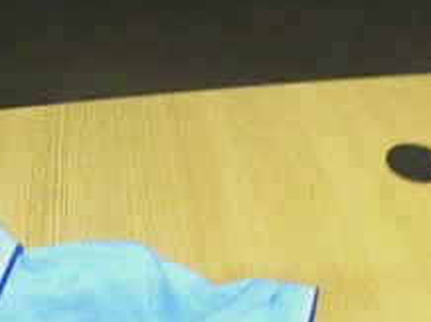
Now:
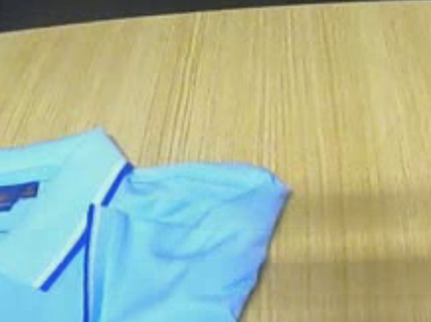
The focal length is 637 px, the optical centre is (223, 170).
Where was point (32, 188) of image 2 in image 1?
out of view
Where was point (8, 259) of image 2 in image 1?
out of view
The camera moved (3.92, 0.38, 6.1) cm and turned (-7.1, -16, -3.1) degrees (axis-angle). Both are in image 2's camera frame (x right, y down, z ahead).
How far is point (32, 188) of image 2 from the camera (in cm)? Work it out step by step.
Same point in image 1: out of view, so can't triangulate
Estimated depth ≈ 39.9 cm
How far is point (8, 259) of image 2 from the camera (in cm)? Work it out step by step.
Same point in image 1: out of view, so can't triangulate
Estimated depth ≈ 35.6 cm
